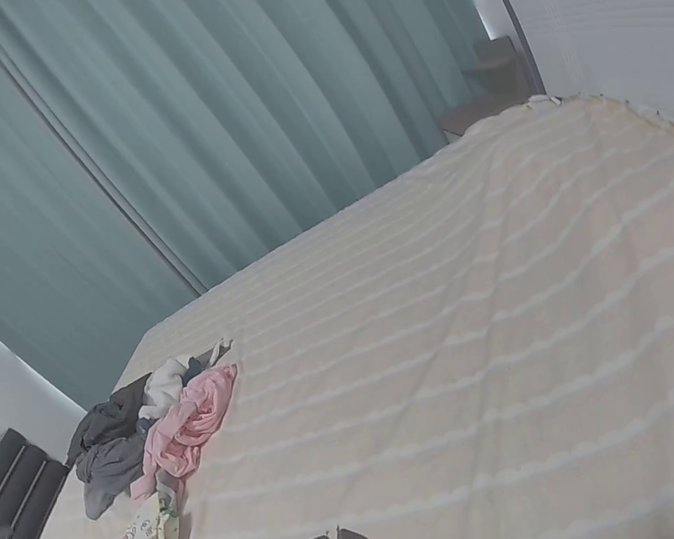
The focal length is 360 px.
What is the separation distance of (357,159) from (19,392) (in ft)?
8.66

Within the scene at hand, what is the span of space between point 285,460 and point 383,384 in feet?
0.65

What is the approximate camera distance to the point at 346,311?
2.576ft

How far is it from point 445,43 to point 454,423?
1.58 meters

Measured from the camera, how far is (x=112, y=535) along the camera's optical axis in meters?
0.57

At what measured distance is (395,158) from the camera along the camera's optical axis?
1600mm

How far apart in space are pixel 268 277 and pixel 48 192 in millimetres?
1317

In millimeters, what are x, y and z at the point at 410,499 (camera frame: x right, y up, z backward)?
(90, -263, -365)

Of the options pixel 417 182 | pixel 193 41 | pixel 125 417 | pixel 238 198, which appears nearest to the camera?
pixel 125 417

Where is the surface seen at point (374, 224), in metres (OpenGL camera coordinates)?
(0.113, 0.135, -1.102)

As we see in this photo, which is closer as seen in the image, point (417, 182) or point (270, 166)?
point (417, 182)

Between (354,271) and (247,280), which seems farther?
(247,280)

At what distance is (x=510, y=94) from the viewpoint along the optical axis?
132.6 centimetres

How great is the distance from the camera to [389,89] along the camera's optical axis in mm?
1511

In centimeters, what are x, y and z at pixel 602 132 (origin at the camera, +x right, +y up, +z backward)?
(49.5, 27.9, -59.9)

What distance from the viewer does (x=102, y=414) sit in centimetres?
70.2

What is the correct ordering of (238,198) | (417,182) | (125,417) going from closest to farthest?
1. (125,417)
2. (417,182)
3. (238,198)

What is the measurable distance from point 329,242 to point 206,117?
0.82 m

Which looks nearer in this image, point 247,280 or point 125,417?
point 125,417

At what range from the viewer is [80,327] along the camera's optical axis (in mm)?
1929

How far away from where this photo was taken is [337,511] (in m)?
0.40

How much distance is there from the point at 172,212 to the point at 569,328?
66.09 inches

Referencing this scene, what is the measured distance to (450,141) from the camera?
63.59 inches
